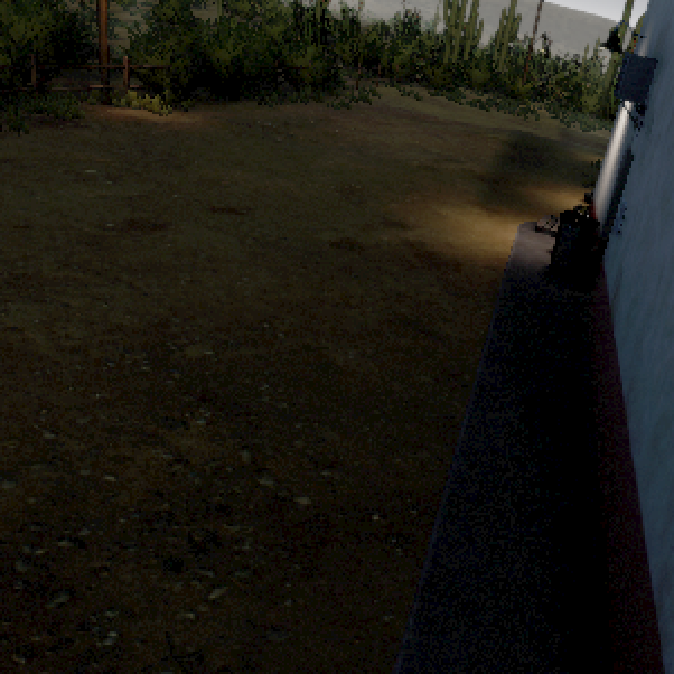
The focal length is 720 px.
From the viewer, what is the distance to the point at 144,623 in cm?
427

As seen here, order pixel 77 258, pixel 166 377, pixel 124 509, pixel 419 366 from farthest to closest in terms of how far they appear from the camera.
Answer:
pixel 77 258 > pixel 419 366 > pixel 166 377 > pixel 124 509

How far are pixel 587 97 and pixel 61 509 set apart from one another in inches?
1939

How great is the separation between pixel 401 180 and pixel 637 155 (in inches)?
284

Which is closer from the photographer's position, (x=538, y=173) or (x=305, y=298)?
(x=305, y=298)

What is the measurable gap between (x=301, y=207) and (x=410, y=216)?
6.70ft

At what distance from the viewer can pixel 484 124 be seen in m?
29.3

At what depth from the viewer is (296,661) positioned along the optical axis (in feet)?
13.3

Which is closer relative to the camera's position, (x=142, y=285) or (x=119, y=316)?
(x=119, y=316)

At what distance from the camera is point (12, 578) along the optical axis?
452 centimetres

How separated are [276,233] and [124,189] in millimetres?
2545

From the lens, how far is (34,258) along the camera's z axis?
910cm

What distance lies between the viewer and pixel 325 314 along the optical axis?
8.80 metres

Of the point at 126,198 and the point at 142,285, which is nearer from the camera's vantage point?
the point at 142,285

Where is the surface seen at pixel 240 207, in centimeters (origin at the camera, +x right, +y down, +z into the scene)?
(-137, -195, 1224)

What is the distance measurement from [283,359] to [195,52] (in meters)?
17.3

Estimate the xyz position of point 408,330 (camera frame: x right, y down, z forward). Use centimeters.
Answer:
(90, -6, 872)

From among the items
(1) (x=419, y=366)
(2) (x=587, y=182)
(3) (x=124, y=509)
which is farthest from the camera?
(2) (x=587, y=182)

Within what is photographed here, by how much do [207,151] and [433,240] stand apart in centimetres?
552

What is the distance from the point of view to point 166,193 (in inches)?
486

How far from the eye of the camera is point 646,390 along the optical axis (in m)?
5.11

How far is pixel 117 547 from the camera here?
4.83 meters

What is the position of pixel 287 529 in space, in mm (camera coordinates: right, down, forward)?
(-326, 1375, 5114)
